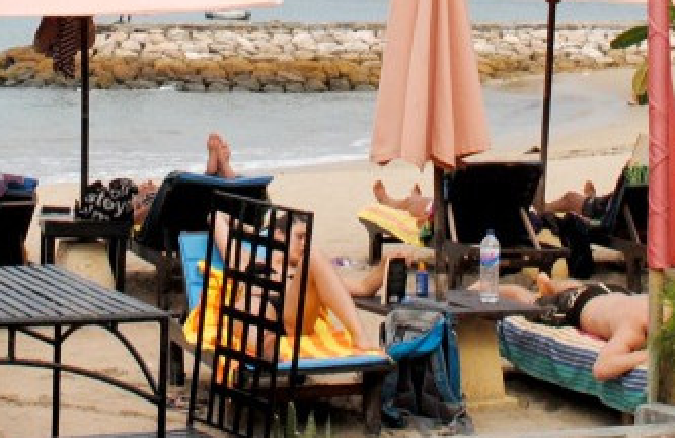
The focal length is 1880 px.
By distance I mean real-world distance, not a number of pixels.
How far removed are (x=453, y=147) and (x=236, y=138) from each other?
22.5m

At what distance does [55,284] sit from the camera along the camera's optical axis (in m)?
4.49

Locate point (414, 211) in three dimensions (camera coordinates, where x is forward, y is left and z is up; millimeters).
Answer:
(12064, -494, 46)

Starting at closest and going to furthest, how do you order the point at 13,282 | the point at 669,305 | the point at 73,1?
the point at 13,282
the point at 669,305
the point at 73,1

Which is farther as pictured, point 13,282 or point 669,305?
point 669,305

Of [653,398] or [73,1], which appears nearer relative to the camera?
[653,398]

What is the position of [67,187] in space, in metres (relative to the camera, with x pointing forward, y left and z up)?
(19.25, 2.74, 0.32)

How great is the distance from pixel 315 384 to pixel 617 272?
5158 millimetres

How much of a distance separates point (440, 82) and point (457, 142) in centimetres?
34

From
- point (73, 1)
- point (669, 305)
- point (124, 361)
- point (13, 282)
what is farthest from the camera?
point (73, 1)

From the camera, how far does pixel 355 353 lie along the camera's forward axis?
7.31 m

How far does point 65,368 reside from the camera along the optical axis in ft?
14.7

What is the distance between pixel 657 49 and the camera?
23.1ft

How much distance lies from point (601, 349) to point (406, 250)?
2376 mm

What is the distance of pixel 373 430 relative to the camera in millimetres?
7446

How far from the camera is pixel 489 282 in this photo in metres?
8.35

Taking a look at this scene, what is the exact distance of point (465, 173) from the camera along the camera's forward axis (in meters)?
10.7

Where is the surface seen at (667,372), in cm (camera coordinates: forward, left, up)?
(719, -126, -58)

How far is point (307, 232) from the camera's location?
558cm

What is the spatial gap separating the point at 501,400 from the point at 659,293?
1.15 meters

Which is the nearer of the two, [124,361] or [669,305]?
[669,305]

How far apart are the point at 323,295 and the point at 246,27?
55135 mm

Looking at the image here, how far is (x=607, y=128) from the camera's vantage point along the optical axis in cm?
3086
